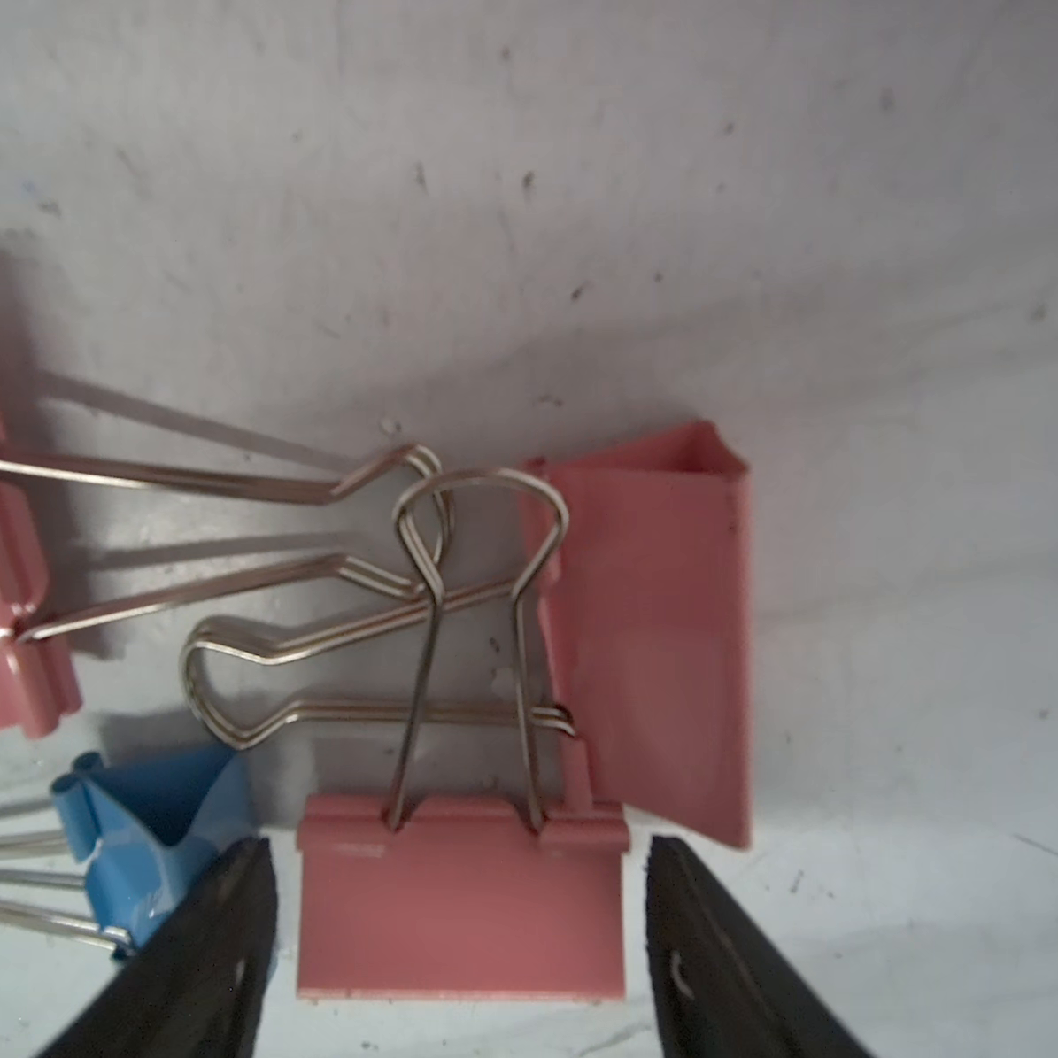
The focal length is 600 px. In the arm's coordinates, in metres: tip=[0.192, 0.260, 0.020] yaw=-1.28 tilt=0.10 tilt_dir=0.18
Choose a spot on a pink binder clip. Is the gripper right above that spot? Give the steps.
Pink binder clip: at (460, 910)
Spot straight below the gripper: (466, 871)
Gap right in the picture ~ -0.001 m
Gap up in the picture ~ -0.003 m
Picture right, in the arm's axes = (cos(yaw), sin(yaw)) = (cos(-1.28), sin(-1.28)) = (0.287, -0.958)
Picture up, in the arm's axes = (-sin(yaw), cos(yaw)) = (0.958, 0.287)
Move = gap right * picture right + gap up * picture up = -0.001 * (0.287, -0.958) + (-0.003) * (0.958, 0.287) = (-0.003, 0.000) m
Target = tip + move = (0.192, 0.260) + (-0.003, 0.000) = (0.189, 0.260) m
Distance to move = sqrt((-0.003)**2 + 0.000**2) = 0.003 m
Lined up (within 0.02 m)? 0.003 < 0.02, so yes
